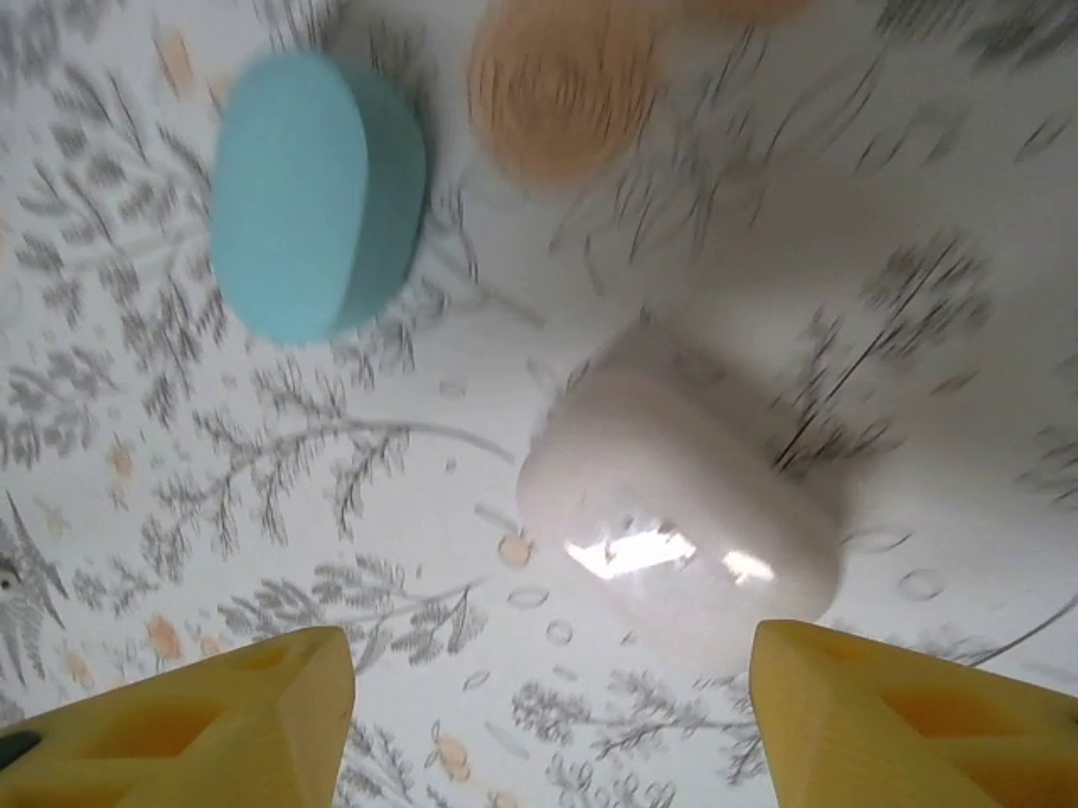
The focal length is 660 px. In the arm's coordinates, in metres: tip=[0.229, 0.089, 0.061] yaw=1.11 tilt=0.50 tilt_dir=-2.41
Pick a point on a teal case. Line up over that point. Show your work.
Teal case: at (315, 194)
Spot straight below the gripper: (634, 549)
Error right in the image ≈ -0.062 m
Error up in the image ≈ 0.065 m
Image right, in the arm's axes = (cos(yaw), sin(yaw)) = (cos(1.11), sin(1.11)) = (0.445, 0.896)
Image up, in the arm's axes = (-sin(yaw), cos(yaw)) = (-0.896, 0.445)
Move = error right * image right + error up * image up = -0.062 * (0.445, 0.896) + 0.065 * (-0.896, 0.445) = (-0.086, -0.027) m
Target = tip + move = (0.229, 0.089) + (-0.086, -0.027) = (0.143, 0.062) m
Distance to move = sqrt((-0.086)^2 + (-0.027)^2) = 0.090 m
Already lined up (within 0.02 m)? 0.090 >= 0.02, so no
